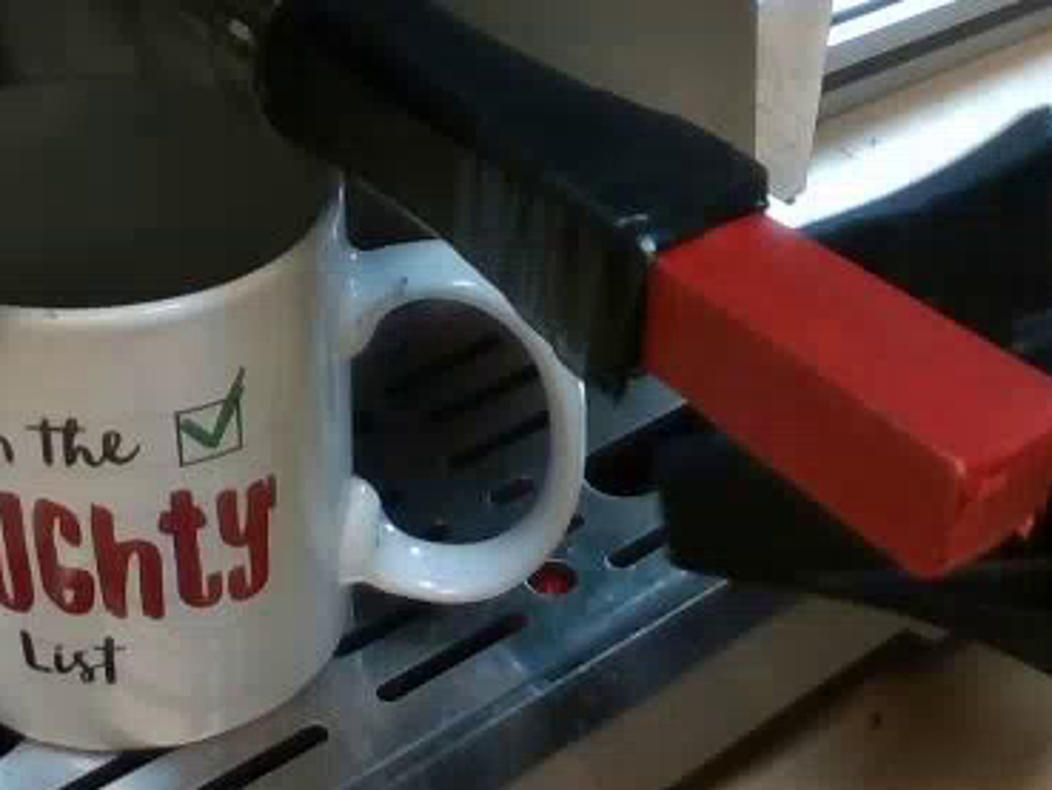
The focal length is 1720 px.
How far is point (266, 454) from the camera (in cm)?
28.5
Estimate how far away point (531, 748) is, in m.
0.328
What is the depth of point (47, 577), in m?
0.286
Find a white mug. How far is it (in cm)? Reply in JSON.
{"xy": [181, 531], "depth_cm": 28.5}
